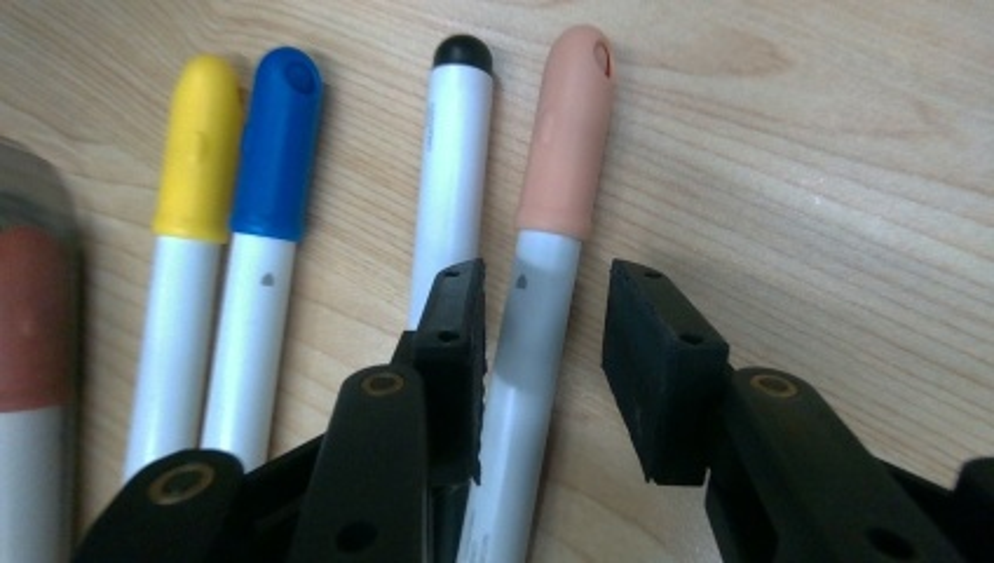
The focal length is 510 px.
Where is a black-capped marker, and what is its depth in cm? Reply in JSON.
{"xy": [455, 151], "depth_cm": 11.5}
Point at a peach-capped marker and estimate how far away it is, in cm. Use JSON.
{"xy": [563, 151], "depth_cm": 11.3}
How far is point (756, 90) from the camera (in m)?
0.117
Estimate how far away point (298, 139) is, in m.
0.124
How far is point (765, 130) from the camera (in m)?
0.117
